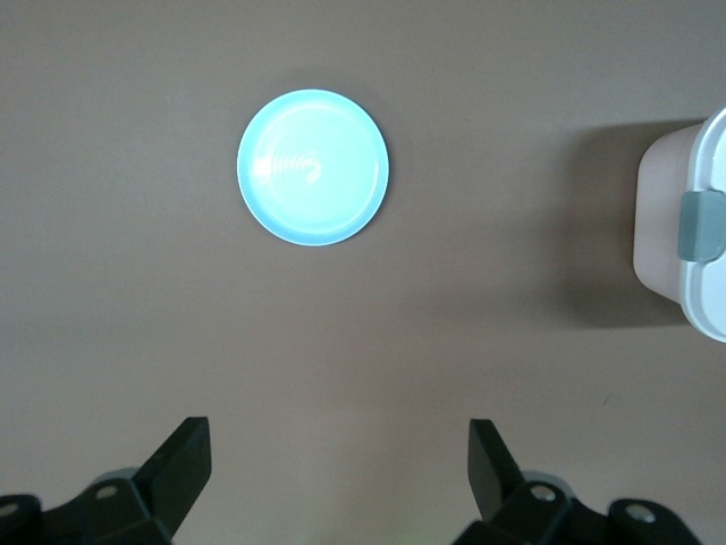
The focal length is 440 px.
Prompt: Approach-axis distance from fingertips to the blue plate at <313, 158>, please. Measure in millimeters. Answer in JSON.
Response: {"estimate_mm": 393}

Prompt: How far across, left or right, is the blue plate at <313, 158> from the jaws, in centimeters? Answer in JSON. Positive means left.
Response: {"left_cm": 5.5}

